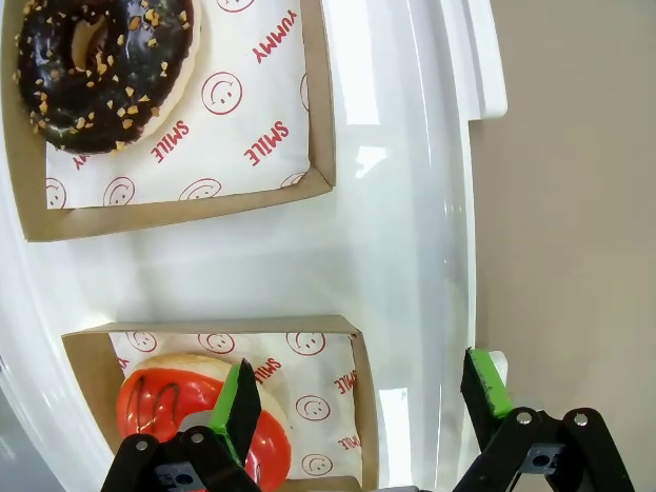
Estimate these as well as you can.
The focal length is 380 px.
Input: How far is the spot at (295, 284) from the spot at (355, 338)? (in m)
Output: 0.035 m.
Input: The spot at (295, 284) — depth? (in m)
Output: 0.162 m.
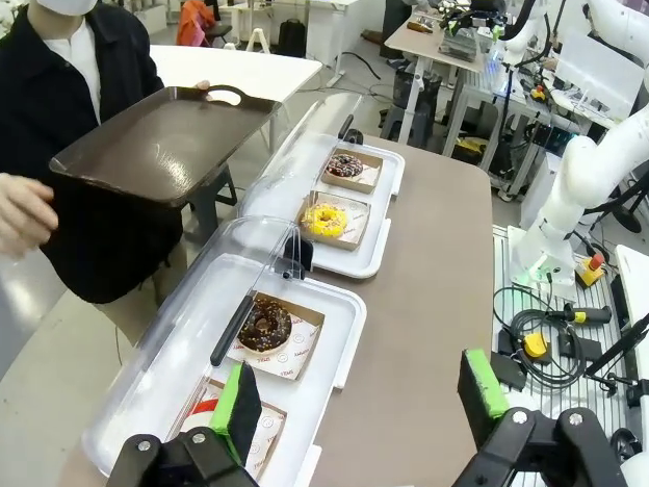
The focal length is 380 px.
Input: How far is the spot at (27, 139) from the spot at (303, 353)? (in m)
Output: 0.531 m.
Input: The spot at (303, 353) — depth? (in m)
Output: 0.588 m.
